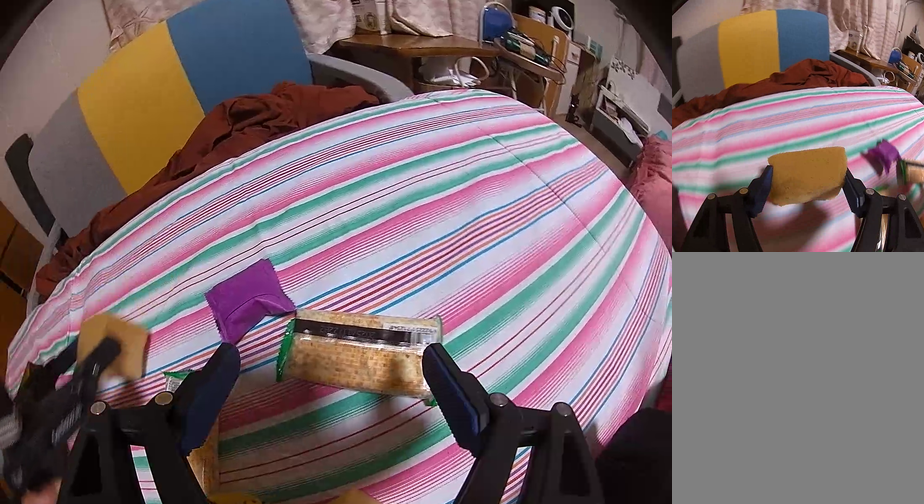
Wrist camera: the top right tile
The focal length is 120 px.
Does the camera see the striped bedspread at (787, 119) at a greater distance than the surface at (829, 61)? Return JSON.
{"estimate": false}
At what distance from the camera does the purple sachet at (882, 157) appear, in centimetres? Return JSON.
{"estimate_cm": 15.2}
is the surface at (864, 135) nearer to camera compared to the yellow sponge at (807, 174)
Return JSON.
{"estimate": false}
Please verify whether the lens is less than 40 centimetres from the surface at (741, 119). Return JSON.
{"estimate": true}
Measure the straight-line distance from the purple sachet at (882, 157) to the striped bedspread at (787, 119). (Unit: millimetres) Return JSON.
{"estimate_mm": 188}
